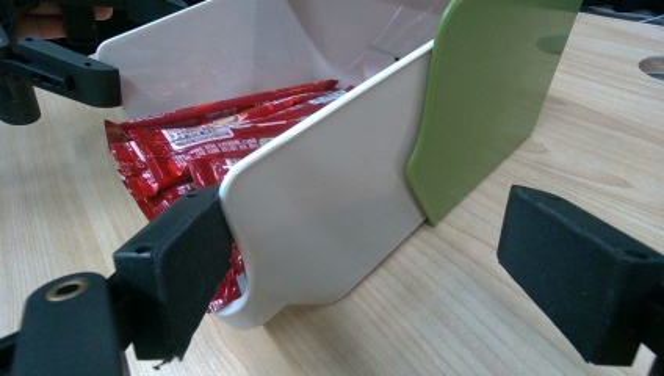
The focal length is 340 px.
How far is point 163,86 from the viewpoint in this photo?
0.610 feet

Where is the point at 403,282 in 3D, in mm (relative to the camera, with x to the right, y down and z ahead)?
(38, 51, 181)

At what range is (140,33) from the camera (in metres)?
0.168

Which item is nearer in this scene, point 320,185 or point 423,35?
point 320,185

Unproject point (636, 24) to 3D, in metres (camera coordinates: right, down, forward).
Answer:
(0.316, -0.169, 0.352)

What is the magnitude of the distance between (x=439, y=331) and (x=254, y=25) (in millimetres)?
197

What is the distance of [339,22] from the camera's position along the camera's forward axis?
0.204m

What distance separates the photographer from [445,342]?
0.157 metres

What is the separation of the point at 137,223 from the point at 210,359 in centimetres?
11.9

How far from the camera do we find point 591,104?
0.268 m

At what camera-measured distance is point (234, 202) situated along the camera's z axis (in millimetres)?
83

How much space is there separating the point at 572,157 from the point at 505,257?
0.183 m

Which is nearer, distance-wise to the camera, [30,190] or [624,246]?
[624,246]

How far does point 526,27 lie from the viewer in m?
0.154

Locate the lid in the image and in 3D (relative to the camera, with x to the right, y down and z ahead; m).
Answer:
[484, 94], at (0.071, -0.043, 0.157)

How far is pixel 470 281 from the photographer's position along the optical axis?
0.177 metres

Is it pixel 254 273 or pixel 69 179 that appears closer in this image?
pixel 254 273

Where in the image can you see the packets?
(194, 144)

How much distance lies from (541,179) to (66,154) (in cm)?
38.7
